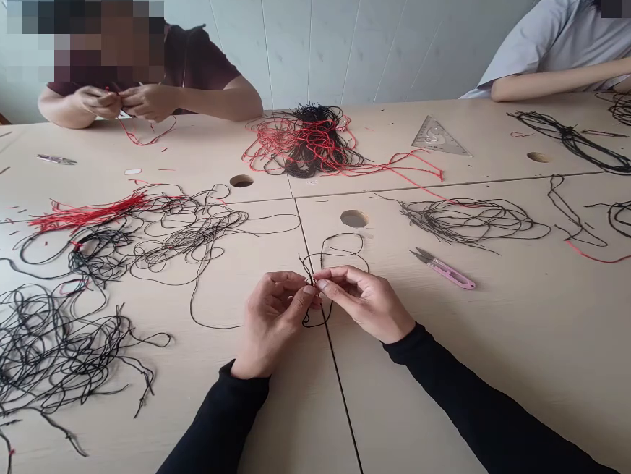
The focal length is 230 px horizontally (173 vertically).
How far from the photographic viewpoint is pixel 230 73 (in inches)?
22.76

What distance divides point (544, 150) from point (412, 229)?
19.62 inches

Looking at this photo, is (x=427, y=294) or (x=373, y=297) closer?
(x=373, y=297)

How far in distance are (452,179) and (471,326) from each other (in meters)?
0.38

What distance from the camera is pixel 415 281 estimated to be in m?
0.35

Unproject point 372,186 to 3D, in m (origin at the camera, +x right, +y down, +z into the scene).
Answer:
(0.116, -0.141, 0.483)

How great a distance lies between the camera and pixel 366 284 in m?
0.28

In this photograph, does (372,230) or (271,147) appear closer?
(372,230)

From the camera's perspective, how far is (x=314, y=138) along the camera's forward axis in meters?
0.57

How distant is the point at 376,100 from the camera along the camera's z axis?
5.139ft

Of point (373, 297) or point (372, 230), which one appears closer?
point (373, 297)

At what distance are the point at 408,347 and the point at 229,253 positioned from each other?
287 millimetres

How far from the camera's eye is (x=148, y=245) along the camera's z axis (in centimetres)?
36.6

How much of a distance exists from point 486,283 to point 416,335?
189 mm

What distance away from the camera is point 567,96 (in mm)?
778

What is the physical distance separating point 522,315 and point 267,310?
1.114 feet

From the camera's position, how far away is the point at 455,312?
0.33 metres

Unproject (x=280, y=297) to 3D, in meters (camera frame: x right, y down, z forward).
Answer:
(-0.046, 0.101, 0.291)

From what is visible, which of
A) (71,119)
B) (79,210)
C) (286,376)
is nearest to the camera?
(286,376)

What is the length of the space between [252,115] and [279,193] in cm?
40.3

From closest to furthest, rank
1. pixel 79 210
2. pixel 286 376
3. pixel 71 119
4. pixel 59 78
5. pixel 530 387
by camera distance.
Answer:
pixel 286 376
pixel 530 387
pixel 79 210
pixel 59 78
pixel 71 119

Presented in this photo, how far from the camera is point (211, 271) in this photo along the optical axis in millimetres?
345

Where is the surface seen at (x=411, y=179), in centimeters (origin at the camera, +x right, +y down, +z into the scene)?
(20.3, -16.6, 50.2)
